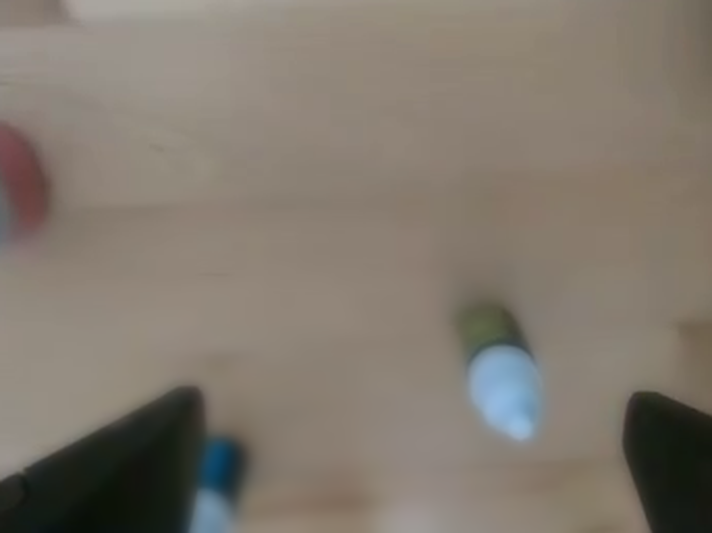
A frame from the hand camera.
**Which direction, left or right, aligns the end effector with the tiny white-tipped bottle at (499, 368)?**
right

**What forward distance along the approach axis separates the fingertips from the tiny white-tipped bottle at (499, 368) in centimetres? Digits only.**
5.0

